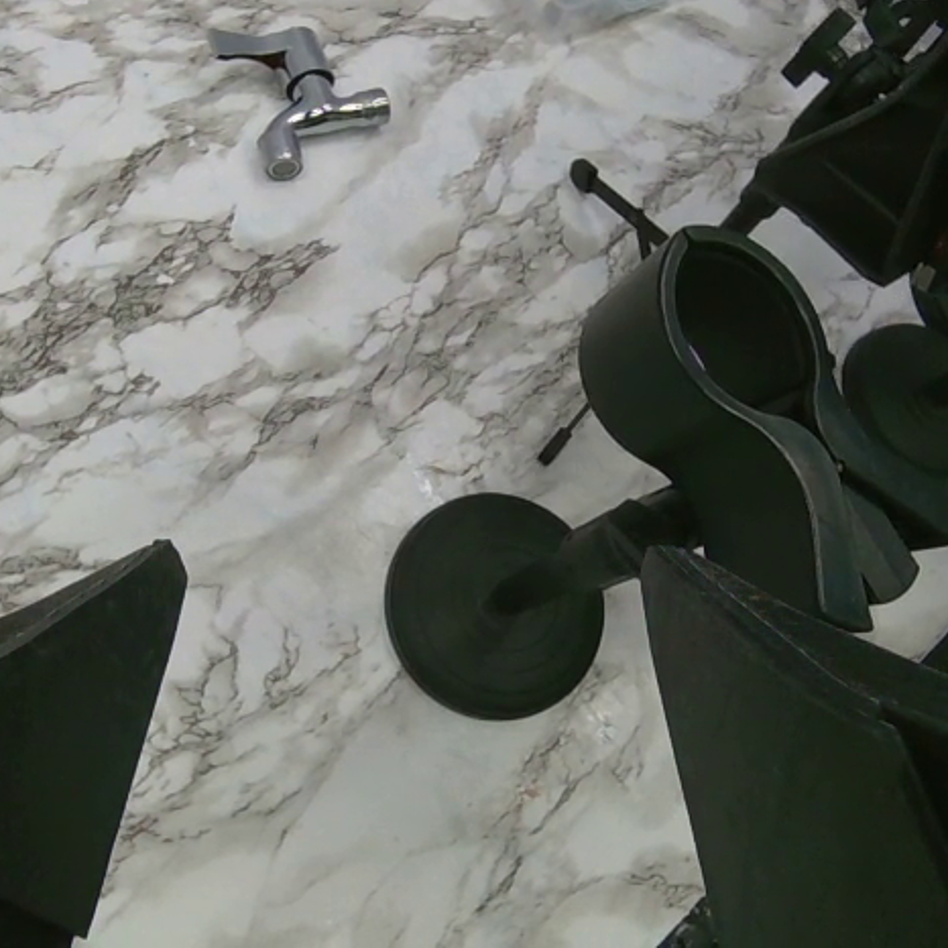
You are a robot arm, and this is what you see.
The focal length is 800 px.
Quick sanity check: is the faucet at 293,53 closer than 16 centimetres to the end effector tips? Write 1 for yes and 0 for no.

0

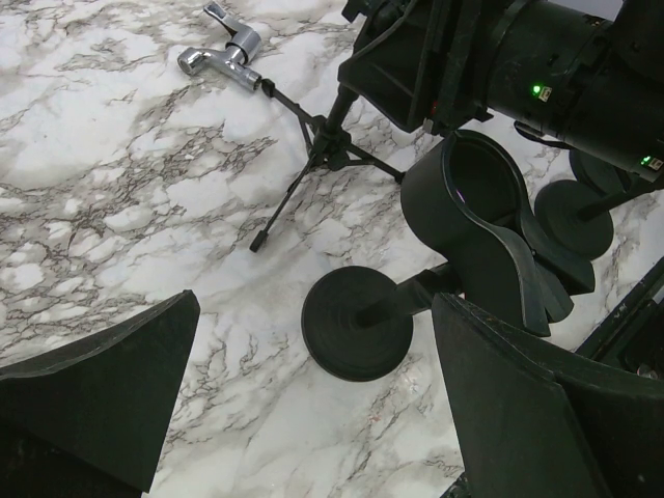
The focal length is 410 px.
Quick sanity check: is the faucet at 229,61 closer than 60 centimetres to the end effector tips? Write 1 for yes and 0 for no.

1

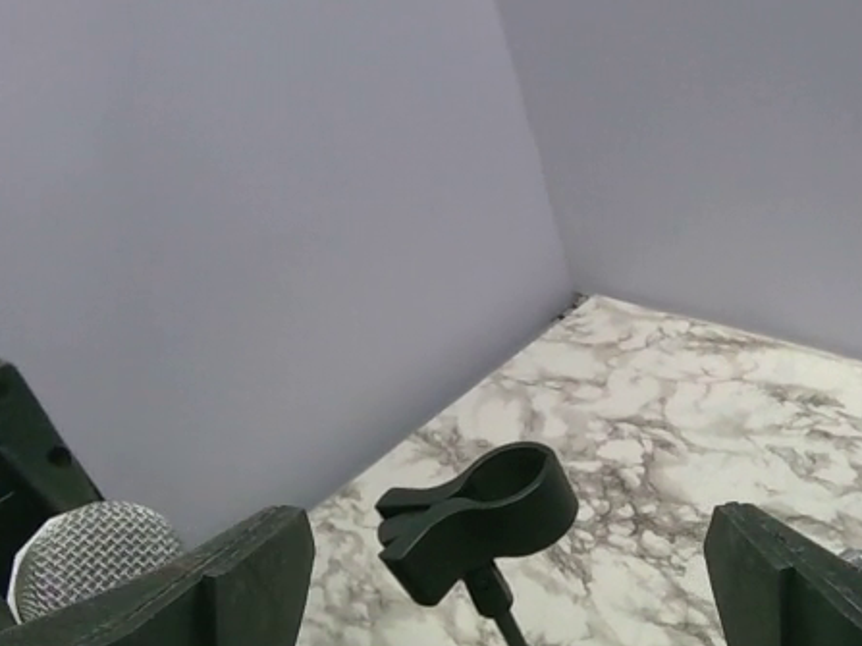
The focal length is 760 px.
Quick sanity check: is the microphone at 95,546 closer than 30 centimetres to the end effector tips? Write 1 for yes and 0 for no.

1

